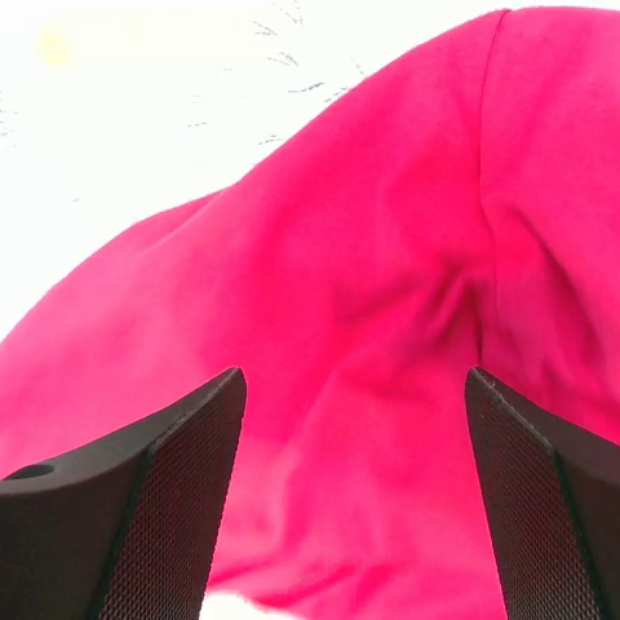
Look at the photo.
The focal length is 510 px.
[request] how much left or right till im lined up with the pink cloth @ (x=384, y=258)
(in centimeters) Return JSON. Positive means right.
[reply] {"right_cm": 1.1}
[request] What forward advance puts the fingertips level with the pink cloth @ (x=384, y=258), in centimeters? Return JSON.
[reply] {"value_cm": 5.7}
